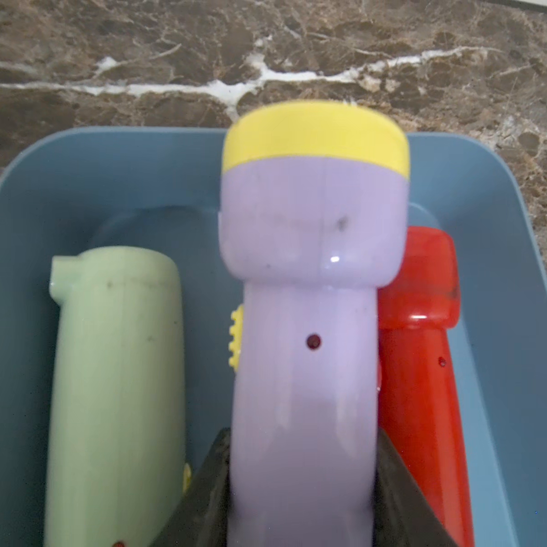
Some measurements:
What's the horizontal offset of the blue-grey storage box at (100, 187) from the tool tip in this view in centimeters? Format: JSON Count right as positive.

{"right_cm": -7}

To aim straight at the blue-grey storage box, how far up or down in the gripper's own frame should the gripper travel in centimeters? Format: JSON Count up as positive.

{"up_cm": 6}

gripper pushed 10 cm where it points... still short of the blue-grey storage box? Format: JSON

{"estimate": false}

